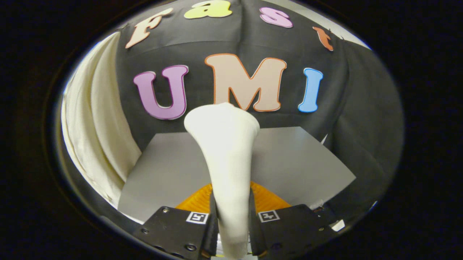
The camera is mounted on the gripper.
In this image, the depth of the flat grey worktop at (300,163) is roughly 28.2 cm.
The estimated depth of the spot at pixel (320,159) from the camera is 28.5 cm.
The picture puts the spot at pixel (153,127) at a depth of 51.2 cm.
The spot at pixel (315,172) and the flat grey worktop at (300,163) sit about 5.9 cm from each other.
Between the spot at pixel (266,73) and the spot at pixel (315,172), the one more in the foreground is the spot at pixel (315,172).
